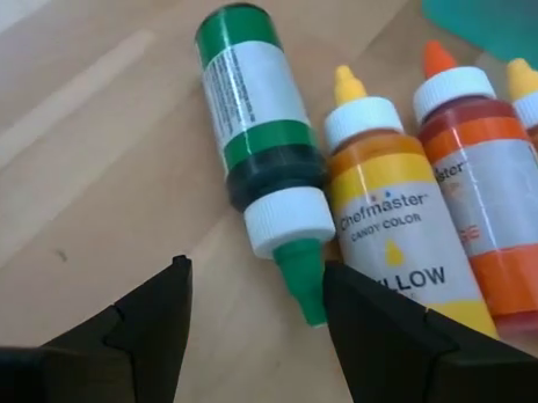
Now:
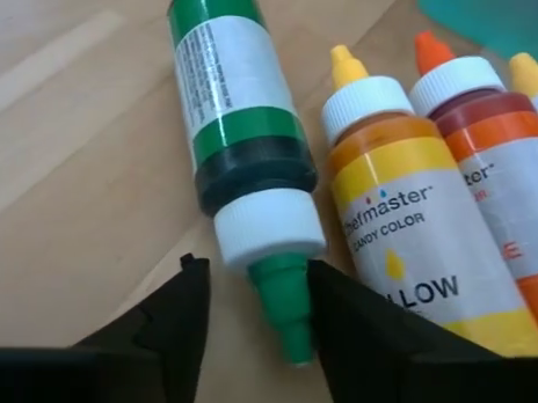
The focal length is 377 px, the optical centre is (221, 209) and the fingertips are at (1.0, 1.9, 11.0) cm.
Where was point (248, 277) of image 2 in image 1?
[273, 258]
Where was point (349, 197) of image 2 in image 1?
[348, 197]
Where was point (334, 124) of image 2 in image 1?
[337, 135]
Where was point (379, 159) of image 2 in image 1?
[368, 170]
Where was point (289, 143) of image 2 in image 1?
[303, 149]
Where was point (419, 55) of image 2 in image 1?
[424, 60]
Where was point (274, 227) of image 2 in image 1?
[293, 219]
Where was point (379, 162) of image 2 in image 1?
[368, 173]
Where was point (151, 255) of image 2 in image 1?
[190, 240]
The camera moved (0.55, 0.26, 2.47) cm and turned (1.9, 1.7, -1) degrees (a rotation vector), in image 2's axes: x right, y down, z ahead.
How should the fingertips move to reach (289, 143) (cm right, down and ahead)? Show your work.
In image 1: (303, 149)
Lens distortion: small
Without the rotation = (303, 149) rotated by (-1.9, -1.7, 1) degrees = (292, 163)
Shift in y = 163 - 143 = 20 px
Pixels from centre = 163 - 209 = -46 px
Depth = (focal length * move down - pixels from centre * move ahead) / shift = (377 * 0.26 - (-46) * 2.47) / 20 = (98.02 - (-113.62)) / 20 = 211.64 / 20 = 10.6 cm
Right of the camera = (x - centre x) * depth / focal length = (289 - 221) * 10.6 / 377 = 1.9 cm
Down from the camera = (y - centre y) * depth / focal length = (143 - 209) * 10.6 / 377 = -1.9 cm
Offset = (right, down, depth) - fingertips = (1.9, -1.9, 10.6) - (1.0, 1.9, 11.0) = (0.9, -3.8, -0.4) cm
Between the fingers? no
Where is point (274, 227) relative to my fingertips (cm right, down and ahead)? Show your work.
In image 1: (293, 219)
Lens distortion: small
Without the rotation = (293, 219) rotated by (-1.9, -1.7, 1) degrees = (281, 233)
Shift in x = 281 - 274 = 7 px, too small to triangulate
Estimated depth: about 9.2 cm
Right of the camera = (x - centre x) * depth / focal length = (274 - 221) * 9.2 / 377 = 1.3 cm
Down from the camera = (y - centre y) * depth / focal length = (227 - 209) * 9.2 / 377 = 0.4 cm
Offset = (right, down, depth) - fingertips = (1.3, 0.4, 9.2) - (1.0, 1.9, 11.0) = (0.3, -1.5, -1.8) cm
Between the fingers? no
